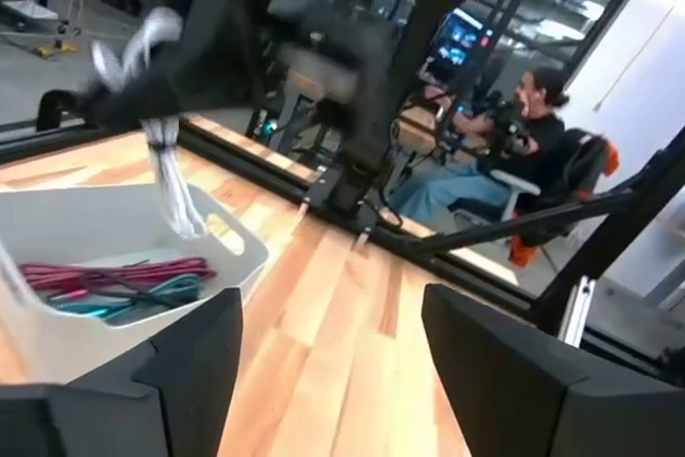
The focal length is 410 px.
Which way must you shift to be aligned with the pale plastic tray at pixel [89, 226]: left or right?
Hmm, left.
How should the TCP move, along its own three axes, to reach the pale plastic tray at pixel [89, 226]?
The gripper should go 7.6 inches to the left, 2.5 inches down and 9.7 inches forward.
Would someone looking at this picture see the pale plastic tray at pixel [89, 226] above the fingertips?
Yes.
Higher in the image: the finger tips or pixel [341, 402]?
The finger tips are higher in the image.
